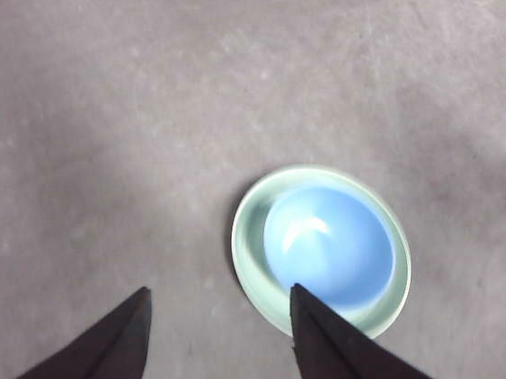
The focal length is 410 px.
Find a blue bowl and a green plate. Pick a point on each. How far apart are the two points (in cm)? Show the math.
Blue bowl: at (327, 244), depth: about 47.0 cm
Green plate: at (268, 297), depth: about 43.1 cm
Gap in the image plane: about 8.8 cm
Depth gap = 47.0 - 43.1 = 3.9 cm
Distance = sqrt(gap in the image plane^2 + depth gap^2) = sqrt(8.8^2 + 3.9^2) = 9.6 cm
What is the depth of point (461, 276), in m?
0.490
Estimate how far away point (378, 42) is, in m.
0.647
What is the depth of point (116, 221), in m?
0.447
